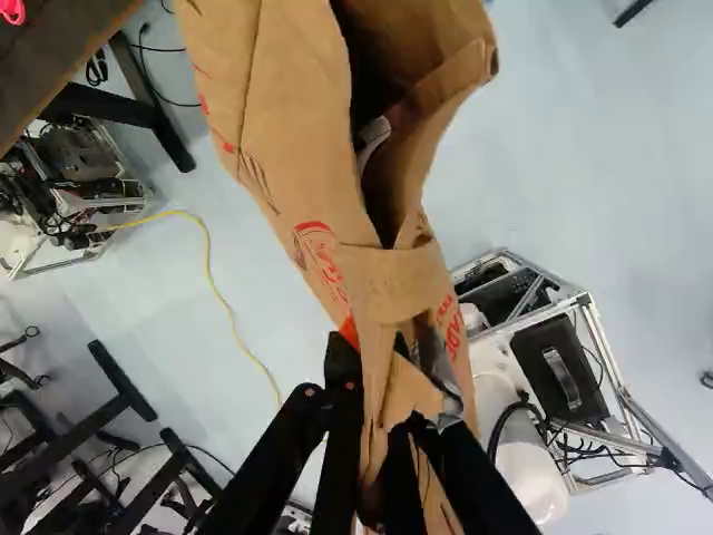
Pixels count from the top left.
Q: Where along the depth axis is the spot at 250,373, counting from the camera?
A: Approximately 1.44 metres
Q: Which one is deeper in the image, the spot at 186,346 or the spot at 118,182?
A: The spot at 186,346
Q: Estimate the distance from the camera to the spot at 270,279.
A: Approximately 1.25 metres
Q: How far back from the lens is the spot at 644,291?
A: Approximately 1.03 metres
